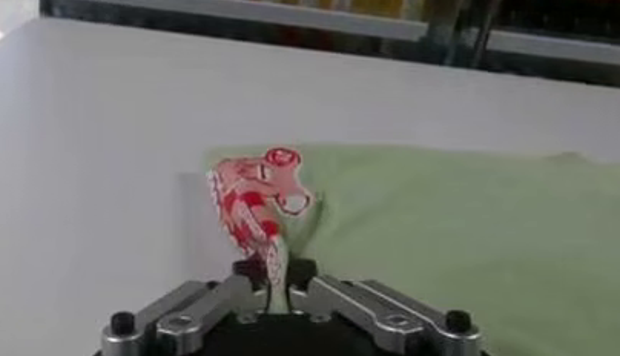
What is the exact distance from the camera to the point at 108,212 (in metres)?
0.25

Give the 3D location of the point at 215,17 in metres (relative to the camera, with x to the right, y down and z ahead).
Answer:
(-0.241, -0.406, 1.236)

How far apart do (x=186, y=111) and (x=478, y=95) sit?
0.29m

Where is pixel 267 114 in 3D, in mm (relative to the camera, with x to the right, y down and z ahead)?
(-34, -49, 387)

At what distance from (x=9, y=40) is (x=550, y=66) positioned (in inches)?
53.58

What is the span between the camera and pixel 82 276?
0.695 feet

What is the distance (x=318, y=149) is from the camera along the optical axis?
1.134 ft

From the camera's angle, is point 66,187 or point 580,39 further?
point 580,39

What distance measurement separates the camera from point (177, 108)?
367mm

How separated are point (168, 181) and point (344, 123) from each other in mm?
163

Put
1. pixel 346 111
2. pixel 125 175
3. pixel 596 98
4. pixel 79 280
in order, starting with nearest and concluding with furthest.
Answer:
pixel 79 280 → pixel 125 175 → pixel 346 111 → pixel 596 98

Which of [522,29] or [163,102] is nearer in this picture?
[163,102]

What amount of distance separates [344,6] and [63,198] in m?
0.90

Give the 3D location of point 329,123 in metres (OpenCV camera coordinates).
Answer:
(0.013, -0.043, 0.394)

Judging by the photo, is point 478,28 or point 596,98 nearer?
point 596,98

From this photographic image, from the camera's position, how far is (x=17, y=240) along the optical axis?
0.22m

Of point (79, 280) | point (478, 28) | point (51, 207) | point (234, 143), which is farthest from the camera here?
point (478, 28)

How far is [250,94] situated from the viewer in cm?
41.2

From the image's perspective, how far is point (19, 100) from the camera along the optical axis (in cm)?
32.4

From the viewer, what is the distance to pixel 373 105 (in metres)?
0.44

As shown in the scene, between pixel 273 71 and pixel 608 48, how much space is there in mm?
979

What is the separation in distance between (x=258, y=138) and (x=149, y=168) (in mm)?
87

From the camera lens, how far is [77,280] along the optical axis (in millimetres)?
210
